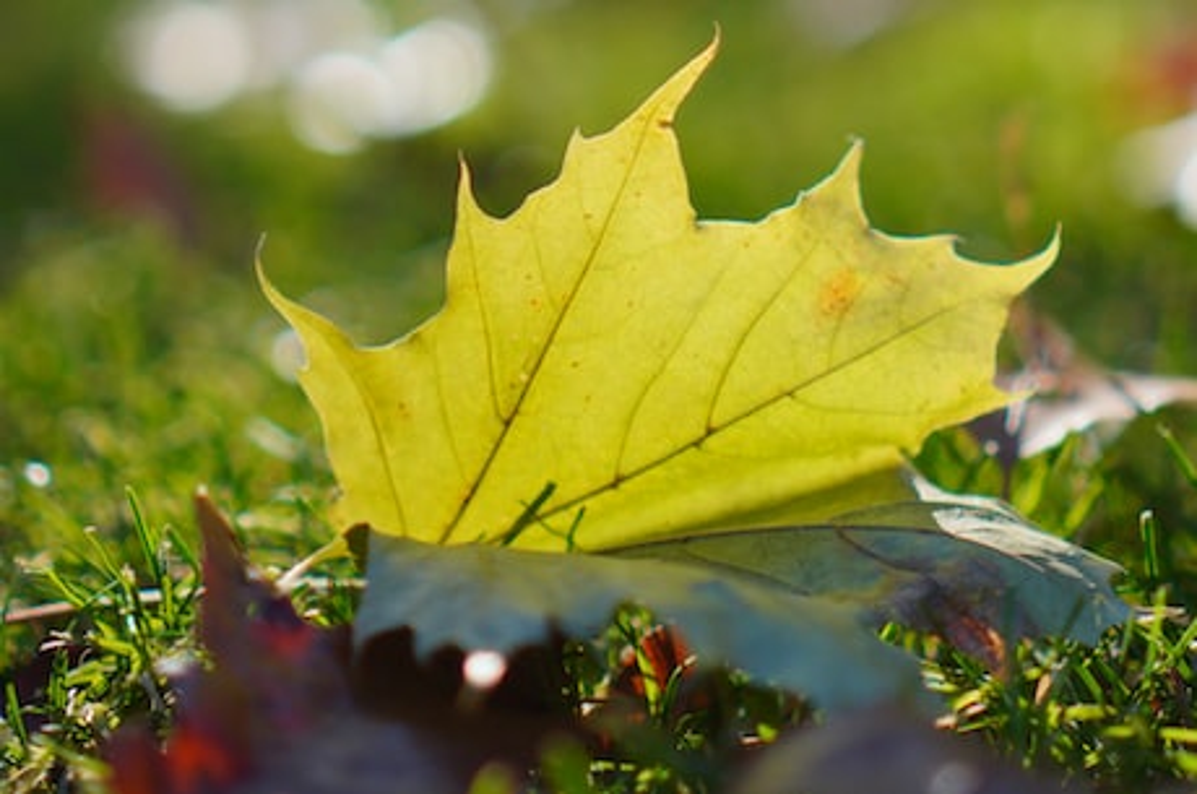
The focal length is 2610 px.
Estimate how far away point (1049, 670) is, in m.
0.355
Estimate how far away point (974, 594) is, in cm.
35.0
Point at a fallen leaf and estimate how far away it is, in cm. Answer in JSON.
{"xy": [654, 360], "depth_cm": 37.6}
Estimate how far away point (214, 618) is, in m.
0.333
